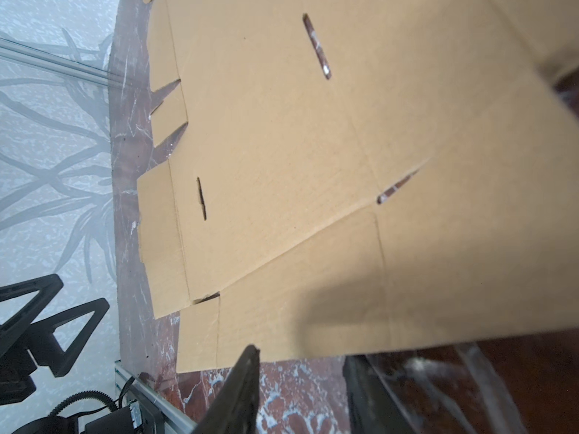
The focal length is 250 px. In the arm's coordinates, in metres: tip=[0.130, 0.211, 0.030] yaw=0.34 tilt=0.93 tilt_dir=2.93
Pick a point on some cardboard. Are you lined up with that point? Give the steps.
Cardboard: pixel (515, 239)
Going straight down, the gripper lands at: (330, 341)
Error right in the picture ≈ 0.059 m
Error up in the picture ≈ 0.046 m
Picture right, in the arm's axes = (cos(yaw), sin(yaw)) = (cos(0.34), sin(0.34)) = (0.943, 0.333)
Picture up, in the arm's axes = (-sin(yaw), cos(yaw)) = (-0.333, 0.943)
Move = error right × picture right + error up × picture up = 0.059 × (0.943, 0.333) + 0.046 × (-0.333, 0.943) = (0.040, 0.063) m
Goal = tip + move = (0.130, 0.211) + (0.040, 0.063) = (0.170, 0.274) m
Length of the move = √(0.040² + 0.063²) = 0.075 m
Lined up (within 0.02 m)? 0.075 ≥ 0.02, so no
